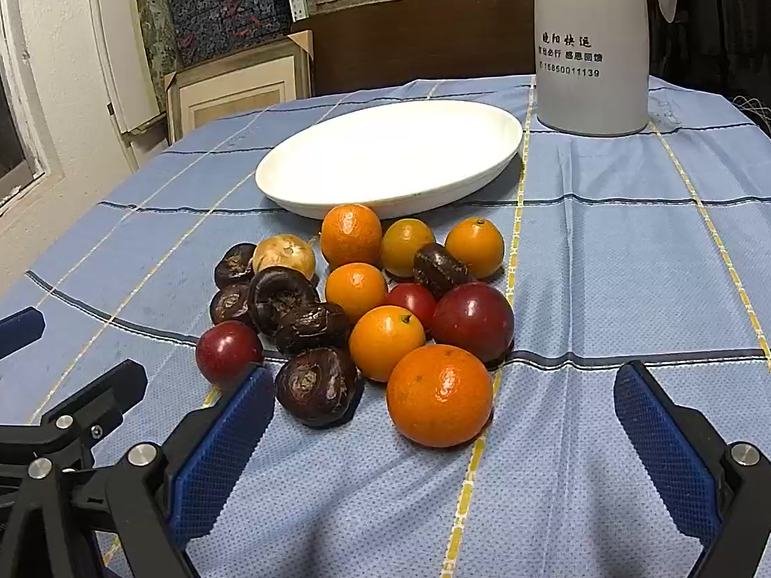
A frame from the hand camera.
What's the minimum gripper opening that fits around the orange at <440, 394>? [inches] 2 inches
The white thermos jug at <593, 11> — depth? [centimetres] 37 centimetres
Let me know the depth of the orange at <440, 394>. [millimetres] 159 millimetres
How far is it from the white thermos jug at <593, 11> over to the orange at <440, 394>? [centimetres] 40 centimetres
